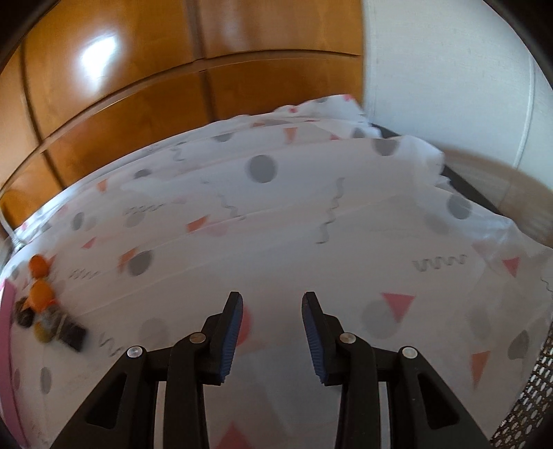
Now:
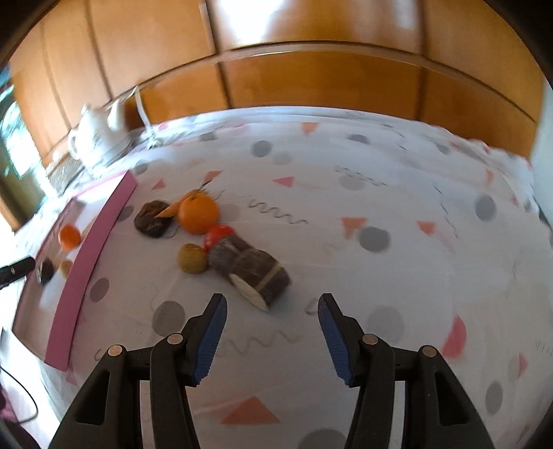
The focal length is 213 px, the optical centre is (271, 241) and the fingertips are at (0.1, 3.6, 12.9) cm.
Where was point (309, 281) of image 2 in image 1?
[98, 321]
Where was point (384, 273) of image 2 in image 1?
[146, 290]
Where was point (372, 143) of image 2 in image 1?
[153, 171]
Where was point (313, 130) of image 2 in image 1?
[106, 186]
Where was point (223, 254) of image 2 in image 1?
[50, 321]
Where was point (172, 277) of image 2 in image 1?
[41, 350]
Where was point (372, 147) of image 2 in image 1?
[152, 176]
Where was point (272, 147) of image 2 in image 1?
[83, 216]
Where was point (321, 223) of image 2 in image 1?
[107, 269]
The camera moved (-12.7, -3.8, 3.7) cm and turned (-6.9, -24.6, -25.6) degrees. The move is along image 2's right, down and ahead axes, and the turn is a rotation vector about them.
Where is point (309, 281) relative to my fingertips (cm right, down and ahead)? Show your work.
Match in image 1: (98, 321)
Lens distortion: too large to triangulate
Estimated depth ~ 15.9 cm
Right of the camera ~ 3.0 cm
Down from the camera ~ 3.1 cm
From the fingertips = (right, down, depth) - fingertips = (3.0, 3.1, 15.9) - (0.1, 3.6, 12.9) = (2.9, -0.5, 3.0) cm
Would closing now pinch that exact spot? no
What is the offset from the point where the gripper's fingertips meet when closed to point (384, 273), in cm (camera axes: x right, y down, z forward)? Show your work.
Match in image 1: (146, 290)
Lens distortion: too large to triangulate
Estimated depth ~ 15.3 cm
Right of the camera ~ 9.2 cm
Down from the camera ~ 2.6 cm
From the fingertips = (right, down, depth) - fingertips = (9.2, 2.6, 15.3) - (0.1, 3.6, 12.9) = (9.1, -1.0, 2.4) cm
Would closing now pinch that exact spot? no
